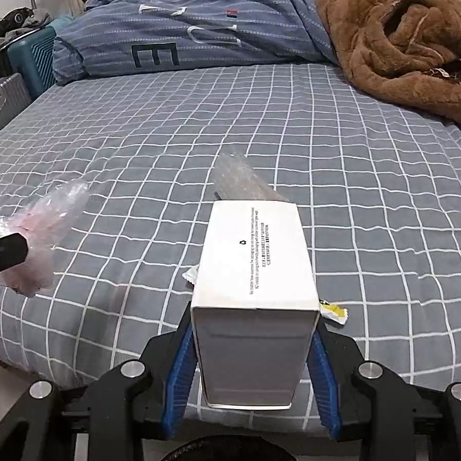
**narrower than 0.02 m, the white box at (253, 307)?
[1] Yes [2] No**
2

